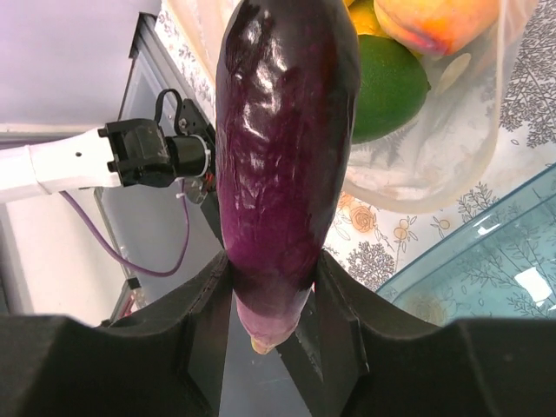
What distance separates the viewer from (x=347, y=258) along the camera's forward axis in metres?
0.371

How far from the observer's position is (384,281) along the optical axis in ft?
1.124

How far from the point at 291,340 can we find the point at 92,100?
2.088ft

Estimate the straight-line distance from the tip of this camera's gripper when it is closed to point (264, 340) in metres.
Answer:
0.039

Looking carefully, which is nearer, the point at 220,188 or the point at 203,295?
the point at 203,295

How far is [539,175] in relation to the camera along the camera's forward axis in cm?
24.0

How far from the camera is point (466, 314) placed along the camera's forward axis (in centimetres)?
29.0

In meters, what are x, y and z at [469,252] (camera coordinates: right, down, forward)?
(0.159, 0.033, 0.281)

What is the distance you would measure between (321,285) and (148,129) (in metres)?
0.397

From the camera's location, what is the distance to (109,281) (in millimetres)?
2075

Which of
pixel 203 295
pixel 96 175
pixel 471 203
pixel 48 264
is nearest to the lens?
pixel 203 295

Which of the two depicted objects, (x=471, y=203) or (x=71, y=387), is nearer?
(x=71, y=387)

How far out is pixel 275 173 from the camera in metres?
0.101

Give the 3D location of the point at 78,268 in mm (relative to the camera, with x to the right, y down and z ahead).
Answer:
(-1195, 338, 2025)

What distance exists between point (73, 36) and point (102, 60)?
67mm

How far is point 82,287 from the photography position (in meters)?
2.008

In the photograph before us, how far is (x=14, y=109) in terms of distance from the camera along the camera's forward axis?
64.3cm

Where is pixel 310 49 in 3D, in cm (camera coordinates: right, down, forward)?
(0.8, -4.2, 8.7)

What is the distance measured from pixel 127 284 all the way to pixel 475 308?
0.772m

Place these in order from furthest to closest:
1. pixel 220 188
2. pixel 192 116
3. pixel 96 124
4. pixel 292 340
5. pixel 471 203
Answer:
pixel 96 124 → pixel 192 116 → pixel 292 340 → pixel 471 203 → pixel 220 188

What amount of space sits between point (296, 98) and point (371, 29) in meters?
0.160

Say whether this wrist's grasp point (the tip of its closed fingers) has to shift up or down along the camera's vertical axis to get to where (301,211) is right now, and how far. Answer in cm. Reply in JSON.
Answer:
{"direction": "up", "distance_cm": 1.9}

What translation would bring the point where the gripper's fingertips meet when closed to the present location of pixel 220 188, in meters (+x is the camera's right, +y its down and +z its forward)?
(-0.018, -0.027, -0.034)

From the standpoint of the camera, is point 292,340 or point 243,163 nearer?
point 243,163

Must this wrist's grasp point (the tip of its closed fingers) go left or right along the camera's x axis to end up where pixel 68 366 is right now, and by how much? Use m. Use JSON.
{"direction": "left", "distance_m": 0.021}

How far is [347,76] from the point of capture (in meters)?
0.094

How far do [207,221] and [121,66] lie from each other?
1.276 ft
